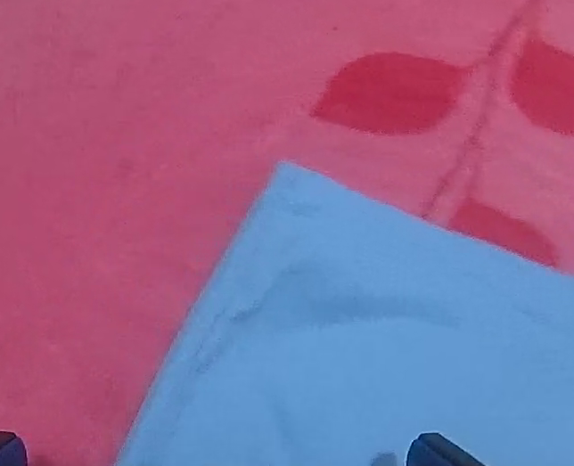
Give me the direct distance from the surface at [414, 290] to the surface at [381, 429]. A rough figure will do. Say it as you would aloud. Five centimetres
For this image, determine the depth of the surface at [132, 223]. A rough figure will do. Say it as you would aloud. Twenty-two centimetres
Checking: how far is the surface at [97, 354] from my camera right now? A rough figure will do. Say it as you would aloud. Twenty centimetres
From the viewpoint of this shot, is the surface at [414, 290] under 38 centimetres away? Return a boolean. True
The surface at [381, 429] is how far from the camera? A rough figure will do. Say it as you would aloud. Nineteen centimetres
